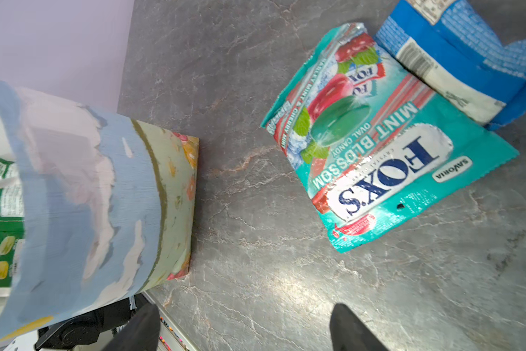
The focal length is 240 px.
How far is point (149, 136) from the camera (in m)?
0.264
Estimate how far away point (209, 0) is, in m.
0.405
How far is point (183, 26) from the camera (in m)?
0.453
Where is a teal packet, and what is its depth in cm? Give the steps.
Pixel: (378, 143)
Edge pixels: (327, 34), (429, 206)
Size in the image = √((429 - 327)² + (206 - 34)²) = 200 px
True size ≈ 17.2 cm
Depth = focal length × true size / size in the image = 240 × 17.2 / 200 = 20.6 cm
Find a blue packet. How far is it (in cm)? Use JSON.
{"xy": [491, 79], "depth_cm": 15.1}
